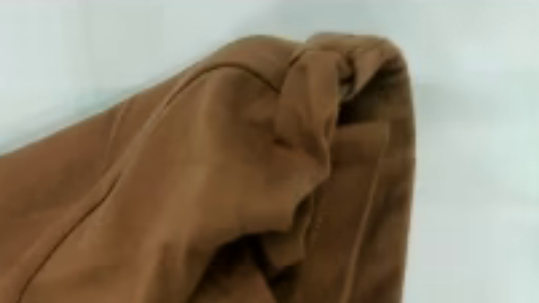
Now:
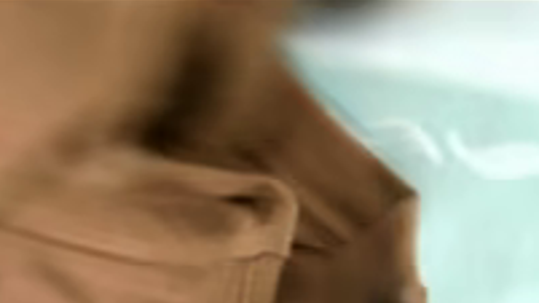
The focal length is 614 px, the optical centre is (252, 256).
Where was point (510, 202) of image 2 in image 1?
out of view
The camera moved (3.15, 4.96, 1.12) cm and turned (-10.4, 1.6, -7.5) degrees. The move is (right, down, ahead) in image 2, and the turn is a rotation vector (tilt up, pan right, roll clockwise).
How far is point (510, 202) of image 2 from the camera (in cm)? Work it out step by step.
Same point in image 1: out of view, so can't triangulate
Depth by eye ≈ 19.4 cm
